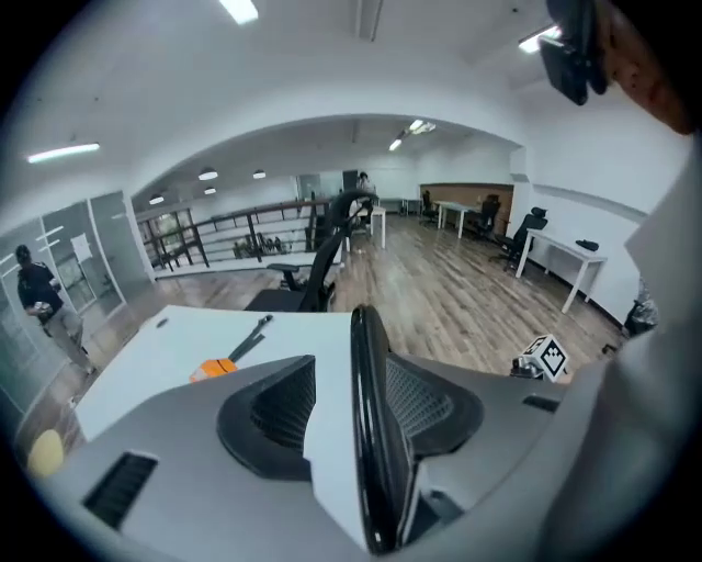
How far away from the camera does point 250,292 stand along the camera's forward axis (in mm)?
2114

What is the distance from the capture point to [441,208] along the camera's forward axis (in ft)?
14.347

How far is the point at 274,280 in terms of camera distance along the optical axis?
2.360 meters

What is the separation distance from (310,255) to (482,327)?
265.7 centimetres

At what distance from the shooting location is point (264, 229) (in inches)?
111.02

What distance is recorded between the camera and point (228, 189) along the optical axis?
157.57 inches

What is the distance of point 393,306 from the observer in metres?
1.672

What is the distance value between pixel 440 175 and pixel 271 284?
19.713 feet

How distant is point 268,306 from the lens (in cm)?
108.0

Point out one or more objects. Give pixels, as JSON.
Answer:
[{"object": "white table", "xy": [166, 352]}]

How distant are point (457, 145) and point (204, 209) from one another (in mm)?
7819

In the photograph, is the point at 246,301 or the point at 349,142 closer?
the point at 246,301

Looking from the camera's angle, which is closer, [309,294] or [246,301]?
[309,294]

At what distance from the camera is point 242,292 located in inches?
83.22

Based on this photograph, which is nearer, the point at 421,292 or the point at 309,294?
the point at 309,294

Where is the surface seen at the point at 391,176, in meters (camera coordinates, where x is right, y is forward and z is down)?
(1.381, 5.073, -3.444)

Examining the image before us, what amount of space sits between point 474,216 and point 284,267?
449.8cm

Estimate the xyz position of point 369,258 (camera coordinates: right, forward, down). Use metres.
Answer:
(0.318, 2.822, -0.315)
